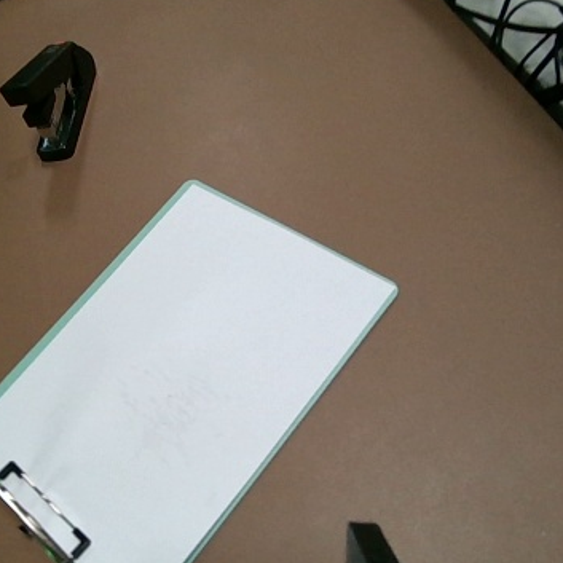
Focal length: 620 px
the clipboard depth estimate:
46 cm
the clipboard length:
31 cm
